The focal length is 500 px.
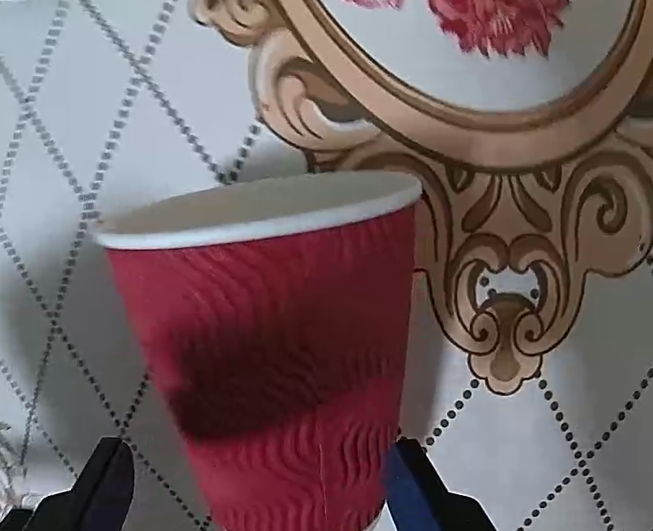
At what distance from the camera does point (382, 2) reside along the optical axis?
6.34 inches

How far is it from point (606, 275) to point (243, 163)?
138 millimetres

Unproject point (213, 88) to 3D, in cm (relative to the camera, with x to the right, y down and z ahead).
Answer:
(-4.1, -6.8, 18.1)

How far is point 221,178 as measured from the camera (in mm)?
187

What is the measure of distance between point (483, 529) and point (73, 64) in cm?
22.7

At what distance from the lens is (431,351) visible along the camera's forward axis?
0.179 metres

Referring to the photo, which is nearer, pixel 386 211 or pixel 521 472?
pixel 386 211

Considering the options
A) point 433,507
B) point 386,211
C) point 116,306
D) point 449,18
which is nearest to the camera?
point 433,507

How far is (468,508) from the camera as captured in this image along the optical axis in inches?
3.29

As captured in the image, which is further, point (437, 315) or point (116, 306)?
point (116, 306)

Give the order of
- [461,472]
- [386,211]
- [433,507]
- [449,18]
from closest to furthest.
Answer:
[433,507]
[386,211]
[449,18]
[461,472]

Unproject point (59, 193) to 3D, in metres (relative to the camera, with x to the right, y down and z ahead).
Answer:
(-0.120, -0.035, 0.206)

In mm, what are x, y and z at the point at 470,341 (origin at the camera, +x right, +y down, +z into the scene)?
(52, 26, 175)

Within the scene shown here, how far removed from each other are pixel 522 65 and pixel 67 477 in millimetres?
296

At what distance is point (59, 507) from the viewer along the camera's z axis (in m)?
0.076

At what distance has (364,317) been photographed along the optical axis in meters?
0.122

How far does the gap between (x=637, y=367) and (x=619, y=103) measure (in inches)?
3.67

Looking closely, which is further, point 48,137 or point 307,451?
point 48,137

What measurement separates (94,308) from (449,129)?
16.8 cm

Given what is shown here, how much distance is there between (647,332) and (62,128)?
253 millimetres

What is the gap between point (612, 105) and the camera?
14.8 centimetres

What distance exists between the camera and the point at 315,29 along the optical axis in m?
0.169

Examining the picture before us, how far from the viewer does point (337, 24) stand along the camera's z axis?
16.7 centimetres
